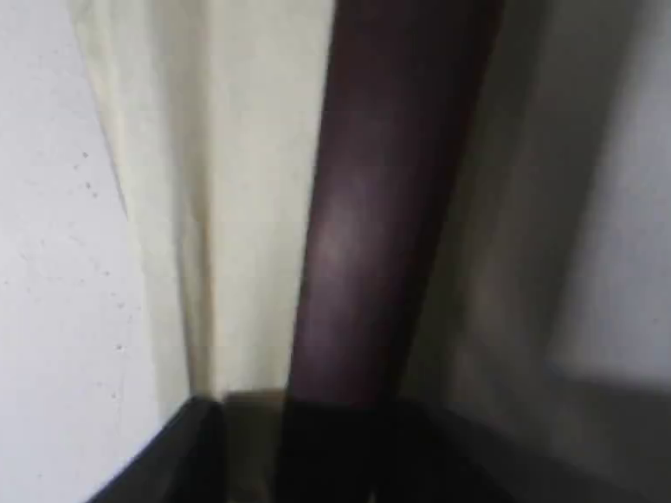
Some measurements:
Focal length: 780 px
How far does the maroon guard @ (381, 216) sit from the gripper fingertips?
A) 11.4cm
B) 5.2cm

B

